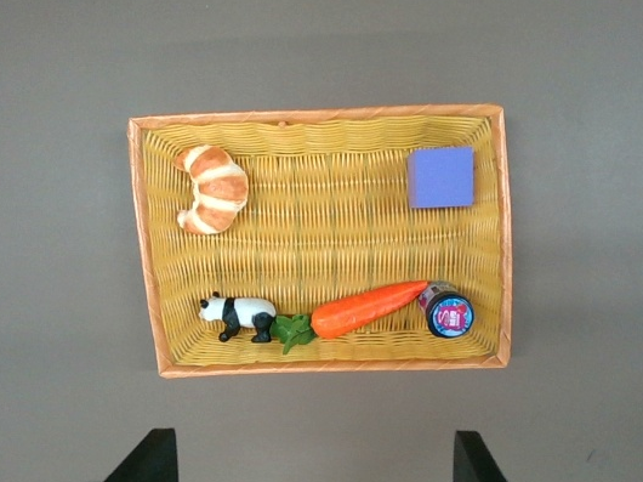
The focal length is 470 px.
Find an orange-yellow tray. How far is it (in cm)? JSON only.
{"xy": [330, 216], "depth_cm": 56.5}
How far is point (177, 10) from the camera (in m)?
0.537
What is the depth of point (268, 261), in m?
0.572
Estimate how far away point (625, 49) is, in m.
0.539
